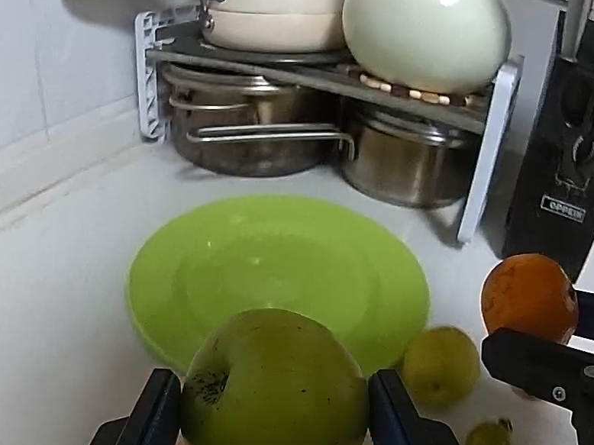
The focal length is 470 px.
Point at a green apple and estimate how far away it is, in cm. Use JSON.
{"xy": [276, 401], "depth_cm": 9.8}
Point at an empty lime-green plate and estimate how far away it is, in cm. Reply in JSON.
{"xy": [279, 269], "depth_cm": 38.0}
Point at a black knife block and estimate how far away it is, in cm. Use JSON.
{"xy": [576, 153], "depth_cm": 32.8}
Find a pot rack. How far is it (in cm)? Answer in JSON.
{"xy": [317, 78], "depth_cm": 40.1}
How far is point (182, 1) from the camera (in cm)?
52.9
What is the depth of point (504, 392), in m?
0.29
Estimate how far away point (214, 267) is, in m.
0.38
